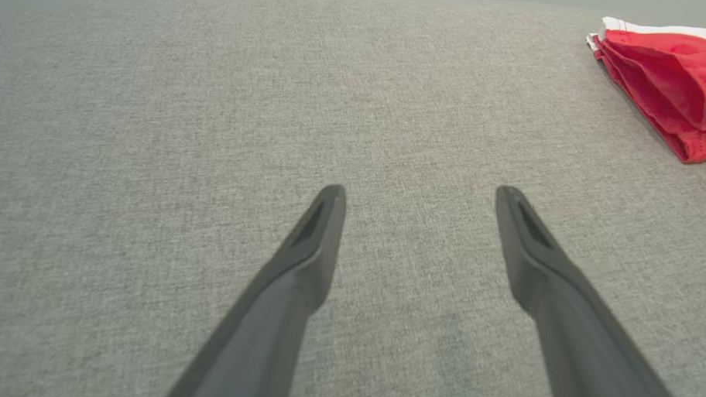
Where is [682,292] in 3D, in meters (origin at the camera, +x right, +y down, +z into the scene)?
(0.144, 0.042, 0.145)

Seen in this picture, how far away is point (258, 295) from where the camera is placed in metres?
0.07

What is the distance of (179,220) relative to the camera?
0.529 ft

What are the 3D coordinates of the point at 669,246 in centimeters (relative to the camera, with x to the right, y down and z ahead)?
(15.0, 2.4, 15.8)

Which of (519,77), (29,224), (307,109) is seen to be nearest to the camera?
(29,224)

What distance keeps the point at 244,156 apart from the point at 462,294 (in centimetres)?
11.6

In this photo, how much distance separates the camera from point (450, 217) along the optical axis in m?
0.16

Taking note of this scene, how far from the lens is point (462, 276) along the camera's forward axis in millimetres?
148

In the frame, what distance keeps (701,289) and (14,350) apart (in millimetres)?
261

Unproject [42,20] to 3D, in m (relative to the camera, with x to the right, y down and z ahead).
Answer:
(-0.211, -0.121, 0.271)

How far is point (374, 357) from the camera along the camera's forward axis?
131mm

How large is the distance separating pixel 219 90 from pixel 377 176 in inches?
4.13

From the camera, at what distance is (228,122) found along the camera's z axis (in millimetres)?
199

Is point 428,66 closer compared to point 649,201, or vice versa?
point 649,201

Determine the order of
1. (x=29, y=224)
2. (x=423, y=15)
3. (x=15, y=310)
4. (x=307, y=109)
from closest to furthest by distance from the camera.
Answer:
(x=15, y=310)
(x=29, y=224)
(x=307, y=109)
(x=423, y=15)

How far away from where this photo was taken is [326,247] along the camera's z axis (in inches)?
3.39

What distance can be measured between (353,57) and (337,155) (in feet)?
0.31

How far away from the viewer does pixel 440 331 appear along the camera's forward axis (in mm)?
136

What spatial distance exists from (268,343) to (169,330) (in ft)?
0.27

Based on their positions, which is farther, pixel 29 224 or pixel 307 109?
pixel 307 109

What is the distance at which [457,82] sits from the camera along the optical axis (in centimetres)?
23.0

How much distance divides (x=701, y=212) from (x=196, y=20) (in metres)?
0.34

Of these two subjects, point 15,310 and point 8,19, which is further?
point 8,19
